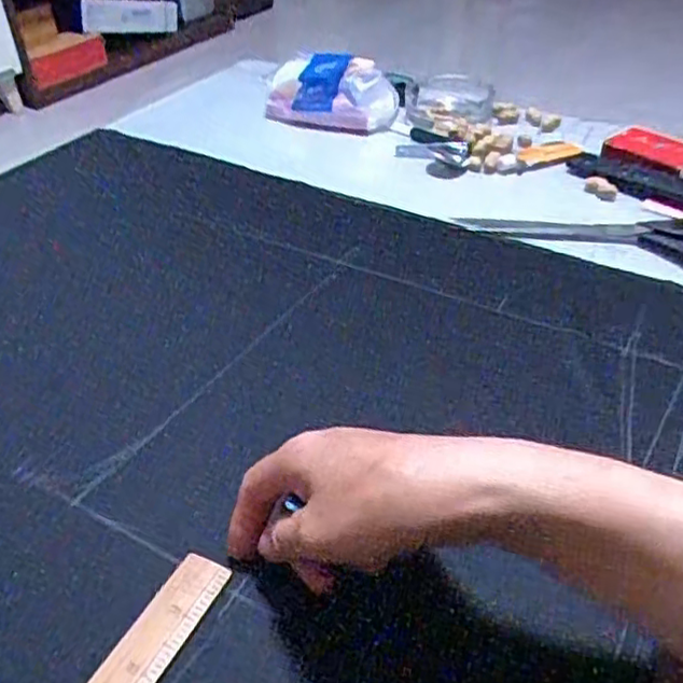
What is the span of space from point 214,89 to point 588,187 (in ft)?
1.732

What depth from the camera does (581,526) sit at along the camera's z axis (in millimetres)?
259

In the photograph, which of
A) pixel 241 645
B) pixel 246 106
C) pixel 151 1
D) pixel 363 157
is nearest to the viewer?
pixel 241 645

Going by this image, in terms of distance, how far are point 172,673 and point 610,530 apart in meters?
0.215

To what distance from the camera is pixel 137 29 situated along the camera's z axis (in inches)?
91.65

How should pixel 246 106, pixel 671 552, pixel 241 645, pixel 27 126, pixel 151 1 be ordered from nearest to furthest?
pixel 671 552 → pixel 241 645 → pixel 246 106 → pixel 27 126 → pixel 151 1

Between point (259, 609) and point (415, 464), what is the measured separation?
136 millimetres

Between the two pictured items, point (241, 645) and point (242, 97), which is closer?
point (241, 645)

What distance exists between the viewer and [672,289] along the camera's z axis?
22.73 inches

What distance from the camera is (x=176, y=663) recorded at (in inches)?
13.31

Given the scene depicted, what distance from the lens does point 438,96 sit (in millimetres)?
826

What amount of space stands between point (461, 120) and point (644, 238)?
0.261 m

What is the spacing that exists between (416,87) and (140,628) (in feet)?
2.256

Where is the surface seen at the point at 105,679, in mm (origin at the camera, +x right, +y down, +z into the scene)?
(-112, 160, 332)

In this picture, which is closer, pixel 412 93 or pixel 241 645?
pixel 241 645

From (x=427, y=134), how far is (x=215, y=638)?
59.2 cm

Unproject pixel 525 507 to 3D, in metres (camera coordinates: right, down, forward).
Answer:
(0.069, 0.062, 0.263)

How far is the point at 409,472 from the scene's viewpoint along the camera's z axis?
0.918 feet

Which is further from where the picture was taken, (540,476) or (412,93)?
(412,93)

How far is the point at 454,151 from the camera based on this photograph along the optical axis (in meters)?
0.735

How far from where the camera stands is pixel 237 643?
0.343 meters

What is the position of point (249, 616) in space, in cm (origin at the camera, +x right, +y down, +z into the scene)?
(-4.7, 13.9, 35.5)

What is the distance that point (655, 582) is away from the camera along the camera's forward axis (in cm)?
25.7
